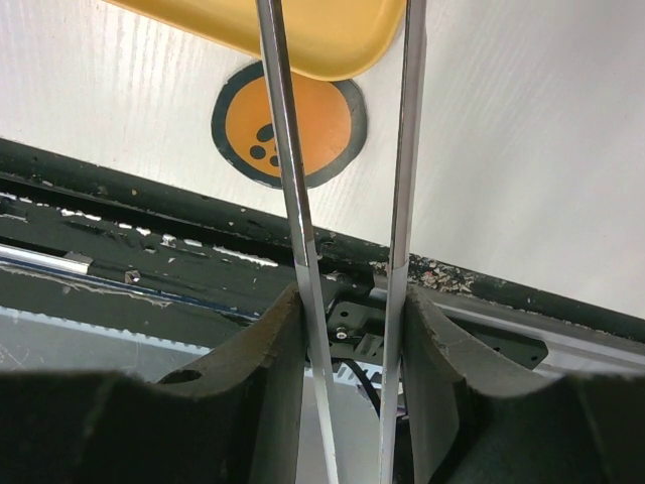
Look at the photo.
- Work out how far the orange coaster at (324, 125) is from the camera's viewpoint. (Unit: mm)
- 259 millimeters
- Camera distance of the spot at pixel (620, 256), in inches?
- 12.2 inches
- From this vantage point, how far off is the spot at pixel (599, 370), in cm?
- 39.5 centimeters
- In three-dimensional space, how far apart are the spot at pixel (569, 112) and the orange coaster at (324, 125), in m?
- 0.145 meters
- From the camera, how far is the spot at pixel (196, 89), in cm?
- 25.0 centimeters
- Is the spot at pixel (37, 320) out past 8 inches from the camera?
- Yes
